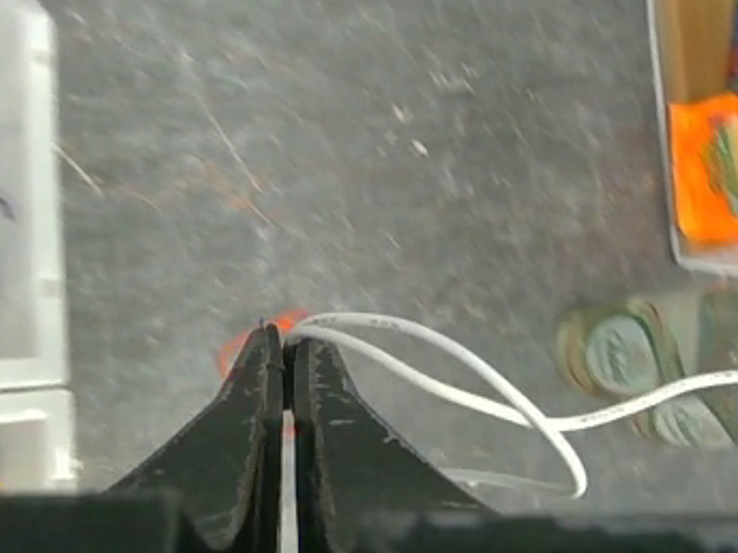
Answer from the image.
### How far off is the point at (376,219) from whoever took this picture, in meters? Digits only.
0.496

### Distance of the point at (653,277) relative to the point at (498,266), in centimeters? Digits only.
16.3

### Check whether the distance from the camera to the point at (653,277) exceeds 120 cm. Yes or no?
no

